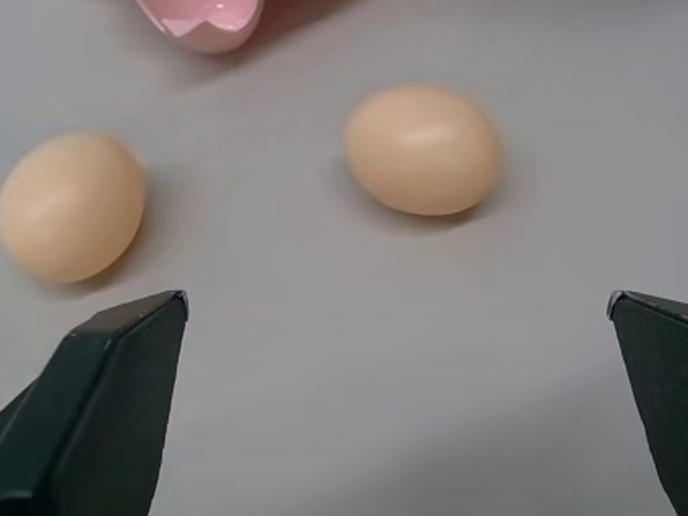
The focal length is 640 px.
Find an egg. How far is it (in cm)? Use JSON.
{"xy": [72, 198], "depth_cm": 18.2}
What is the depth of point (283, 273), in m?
0.199
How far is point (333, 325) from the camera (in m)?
0.188
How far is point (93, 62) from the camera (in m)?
0.260
